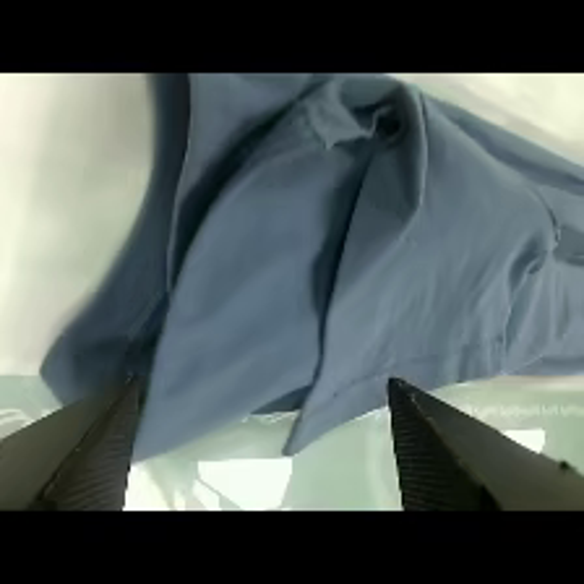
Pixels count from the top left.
Order the point at 186,152 and the point at 353,102 by distance to the camera: which is closest?
=> Going with the point at 186,152.
What's the range from the camera to the point at 572,175 in cm?
=> That's 41.7 centimeters.
How far off is the point at 37,327 from whoever took this picture in cm?
=> Somewhere near 23.1 centimeters.
How do the point at 561,428 and the point at 408,243 compare, which is closer to the camera?
=> The point at 408,243 is closest.
distance from camera to the point at 303,454 in cm?
=> That's 35.0 centimeters.
